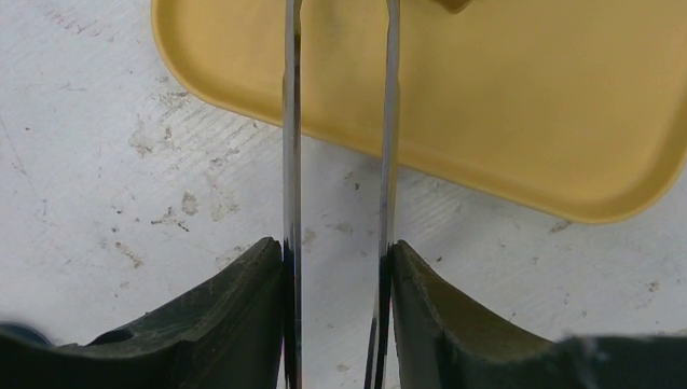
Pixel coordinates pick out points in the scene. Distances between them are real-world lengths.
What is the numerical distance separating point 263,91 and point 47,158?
10.2 cm

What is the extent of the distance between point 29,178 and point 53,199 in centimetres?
1.4

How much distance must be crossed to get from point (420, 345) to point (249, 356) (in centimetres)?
3.9

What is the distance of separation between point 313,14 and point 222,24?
37 millimetres

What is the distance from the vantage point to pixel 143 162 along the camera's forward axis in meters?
0.207

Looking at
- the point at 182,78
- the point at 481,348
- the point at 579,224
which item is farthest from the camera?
the point at 579,224

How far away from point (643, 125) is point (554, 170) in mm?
41

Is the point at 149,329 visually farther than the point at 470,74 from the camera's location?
No

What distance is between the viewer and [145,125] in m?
0.203

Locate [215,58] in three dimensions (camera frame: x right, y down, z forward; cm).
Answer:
(-5.3, -5.6, 19.3)

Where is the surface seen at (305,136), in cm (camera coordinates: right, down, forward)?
(-1.6, -2.5, 20.1)

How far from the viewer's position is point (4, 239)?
0.713ft

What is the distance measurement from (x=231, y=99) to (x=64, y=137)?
79 millimetres

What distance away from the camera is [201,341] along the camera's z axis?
71 millimetres

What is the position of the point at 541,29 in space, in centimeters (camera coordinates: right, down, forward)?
(8.1, -6.7, 18.7)

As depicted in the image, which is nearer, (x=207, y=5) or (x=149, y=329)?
(x=149, y=329)

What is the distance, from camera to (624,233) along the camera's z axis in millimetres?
207

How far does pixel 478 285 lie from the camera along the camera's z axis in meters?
0.215

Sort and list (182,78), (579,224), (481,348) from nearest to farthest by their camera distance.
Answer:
1. (481,348)
2. (182,78)
3. (579,224)

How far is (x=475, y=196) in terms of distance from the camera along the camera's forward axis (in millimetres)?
206

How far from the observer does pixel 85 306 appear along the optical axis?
8.82 inches

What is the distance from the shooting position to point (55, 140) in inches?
8.10

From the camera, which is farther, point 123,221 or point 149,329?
point 123,221
